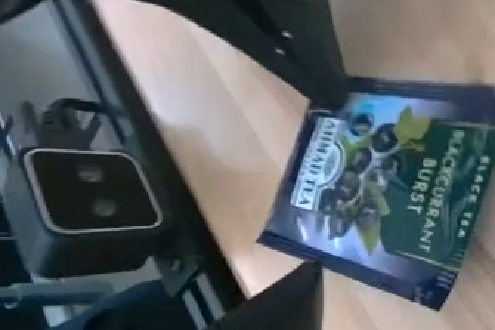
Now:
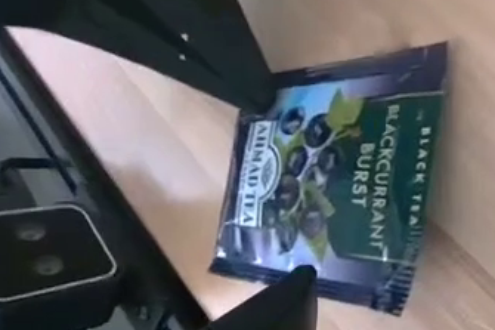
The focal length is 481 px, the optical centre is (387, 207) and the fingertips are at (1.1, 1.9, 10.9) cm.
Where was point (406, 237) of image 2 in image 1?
[452, 246]
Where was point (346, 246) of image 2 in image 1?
[396, 243]
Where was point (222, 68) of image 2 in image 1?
[311, 68]
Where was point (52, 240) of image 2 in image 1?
[108, 184]
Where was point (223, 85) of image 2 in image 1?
[309, 82]
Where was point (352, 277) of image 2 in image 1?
[396, 271]
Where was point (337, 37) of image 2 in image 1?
[415, 59]
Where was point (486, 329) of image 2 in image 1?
out of view
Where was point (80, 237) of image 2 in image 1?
[132, 186]
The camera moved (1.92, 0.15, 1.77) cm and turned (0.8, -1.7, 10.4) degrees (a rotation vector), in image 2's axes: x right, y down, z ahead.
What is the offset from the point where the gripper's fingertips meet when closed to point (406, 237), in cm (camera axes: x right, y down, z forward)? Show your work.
Same point in image 1: (452, 246)
Lens distortion: small
Without the rotation = (452, 246) rotated by (-0.8, 1.7, -10.4) degrees = (473, 239)
Disparity in x = 473 - 406 = 67 px
Pixels from centre = 473 - 387 = 86 px
Depth = (focal length * move right - pixels from centre * move ahead) / disparity = (481 * 1.92 - 86 * 1.77) / 67 = (923.52 - 152.22) / 67 = 771.3 / 67 = 11.5 cm
Right of the camera = (x - centre x) * depth / focal length = (406 - 387) * 11.5 / 481 = 0.5 cm
Down from the camera = (y - centre y) * depth / focal length = (237 - 207) * 11.5 / 481 = 0.7 cm
Offset = (right, down, depth) - fingertips = (0.5, 0.7, 11.5) - (1.1, 1.9, 10.9) = (-0.6, -1.2, 0.6) cm
Would closing now pinch that exact spot? maybe
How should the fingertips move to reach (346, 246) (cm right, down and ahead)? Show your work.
Same point in image 1: (396, 243)
Lens distortion: small
Without the rotation = (396, 243) rotated by (-0.8, 1.7, -10.4) degrees = (417, 246)
Disparity in x = 417 - 346 = 71 px
Pixels from centre = 417 - 387 = 30 px
Depth = (focal length * move right - pixels from centre * move ahead) / disparity = (481 * 1.92 - 30 * 1.77) / 71 = (923.52 - 53.1) / 71 = 870.42 / 71 = 12.3 cm
Right of the camera = (x - centre x) * depth / focal length = (346 - 387) * 12.3 / 481 = -1.0 cm
Down from the camera = (y - centre y) * depth / focal length = (246 - 207) * 12.3 / 481 = 1.0 cm
Offset = (right, down, depth) - fingertips = (-1.0, 1.0, 12.3) - (1.1, 1.9, 10.9) = (-2.1, -0.9, 1.4) cm
Would closing now pinch that exact spot? no
